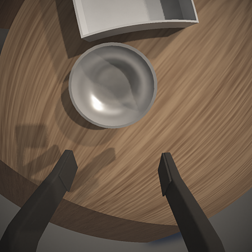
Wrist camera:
The range from the camera to the bowl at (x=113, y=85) is 137 mm.
For the fingers to line up with the bowl, the hand should shift 7 mm left.
Seen from the wrist camera, the bowl sits off the gripper axis vertically, at 55 mm up.
